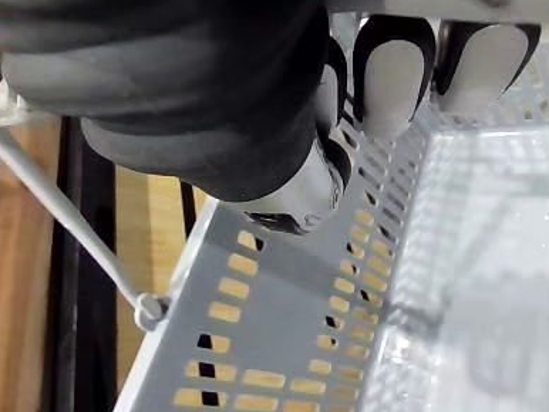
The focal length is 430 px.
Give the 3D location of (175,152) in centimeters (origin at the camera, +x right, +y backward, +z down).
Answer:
(-1.6, -7.2, -0.9)

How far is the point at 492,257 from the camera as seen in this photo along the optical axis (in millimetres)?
291

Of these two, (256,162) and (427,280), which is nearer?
(256,162)

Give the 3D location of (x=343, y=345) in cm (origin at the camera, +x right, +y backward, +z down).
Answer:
(4.7, -29.6, 9.5)

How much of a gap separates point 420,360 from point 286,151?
0.899 feet

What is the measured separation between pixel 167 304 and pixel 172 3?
0.165m

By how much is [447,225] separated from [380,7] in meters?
0.277

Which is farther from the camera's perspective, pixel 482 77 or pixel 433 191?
pixel 433 191

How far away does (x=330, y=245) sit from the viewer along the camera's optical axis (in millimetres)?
276

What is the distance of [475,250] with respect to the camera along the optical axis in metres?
0.300

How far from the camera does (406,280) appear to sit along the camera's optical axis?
325mm

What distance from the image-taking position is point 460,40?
8.3cm

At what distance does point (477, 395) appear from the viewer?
0.271 metres

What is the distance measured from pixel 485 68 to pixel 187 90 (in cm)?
6.4

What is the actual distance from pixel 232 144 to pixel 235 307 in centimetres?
16.2

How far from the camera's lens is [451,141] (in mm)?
343

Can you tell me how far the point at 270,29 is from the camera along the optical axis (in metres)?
0.059

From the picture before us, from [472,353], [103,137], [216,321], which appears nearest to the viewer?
[103,137]

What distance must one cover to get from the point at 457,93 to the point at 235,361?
0.178 meters

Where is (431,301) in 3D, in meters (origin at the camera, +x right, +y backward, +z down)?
(0.115, -0.310, 0.070)

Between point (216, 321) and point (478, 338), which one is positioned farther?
point (478, 338)

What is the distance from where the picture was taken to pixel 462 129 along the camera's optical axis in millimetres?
340

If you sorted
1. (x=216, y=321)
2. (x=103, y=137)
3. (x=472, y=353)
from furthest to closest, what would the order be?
(x=472, y=353) → (x=216, y=321) → (x=103, y=137)
